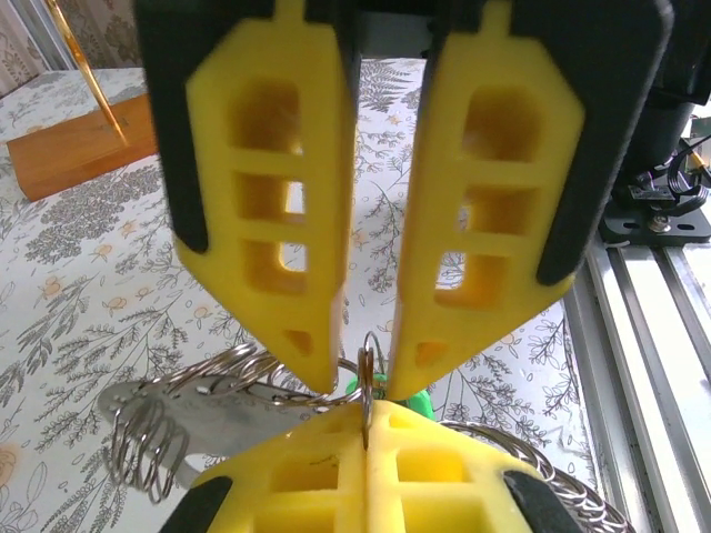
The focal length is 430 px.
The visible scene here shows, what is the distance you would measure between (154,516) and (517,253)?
0.746 ft

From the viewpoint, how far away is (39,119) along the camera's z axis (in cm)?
55.1

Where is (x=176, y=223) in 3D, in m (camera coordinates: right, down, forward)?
(-0.028, -0.007, 0.066)

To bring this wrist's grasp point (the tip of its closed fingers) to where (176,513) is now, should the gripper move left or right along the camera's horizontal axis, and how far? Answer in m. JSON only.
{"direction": "left", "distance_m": 0.026}

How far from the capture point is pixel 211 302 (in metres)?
0.304

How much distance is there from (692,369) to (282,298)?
0.865ft

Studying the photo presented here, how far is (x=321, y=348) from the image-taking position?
0.075 metres

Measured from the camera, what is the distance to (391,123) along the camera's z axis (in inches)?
17.98

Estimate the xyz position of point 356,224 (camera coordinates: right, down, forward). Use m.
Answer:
(-0.003, -0.034, 0.347)

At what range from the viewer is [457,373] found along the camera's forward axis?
9.76 inches

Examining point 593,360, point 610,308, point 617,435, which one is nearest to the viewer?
point 617,435

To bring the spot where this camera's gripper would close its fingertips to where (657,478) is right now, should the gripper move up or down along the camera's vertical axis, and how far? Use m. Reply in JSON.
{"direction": "down", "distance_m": 0.065}

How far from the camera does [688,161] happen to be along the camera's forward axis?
36.8 centimetres

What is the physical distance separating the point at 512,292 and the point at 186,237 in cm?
5.2

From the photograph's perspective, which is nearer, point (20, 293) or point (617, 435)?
point (617, 435)

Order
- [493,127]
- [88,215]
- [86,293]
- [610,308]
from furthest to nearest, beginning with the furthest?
[88,215] → [86,293] → [610,308] → [493,127]

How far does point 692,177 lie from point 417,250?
403 millimetres

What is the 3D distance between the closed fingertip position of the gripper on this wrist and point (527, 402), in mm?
169

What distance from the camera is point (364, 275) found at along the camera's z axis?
1.011ft

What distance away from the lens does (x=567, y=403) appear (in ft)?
0.753

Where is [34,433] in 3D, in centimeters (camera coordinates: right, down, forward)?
(-18.6, 9.6, 24.6)

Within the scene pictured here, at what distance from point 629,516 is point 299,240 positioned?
0.709 feet

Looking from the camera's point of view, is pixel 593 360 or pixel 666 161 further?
pixel 666 161

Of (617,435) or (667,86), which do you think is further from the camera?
(667,86)

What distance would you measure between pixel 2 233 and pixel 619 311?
500 millimetres

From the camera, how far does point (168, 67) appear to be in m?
0.056

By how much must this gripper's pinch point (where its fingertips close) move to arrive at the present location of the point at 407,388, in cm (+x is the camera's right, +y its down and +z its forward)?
(0.7, -1.2, -1.6)
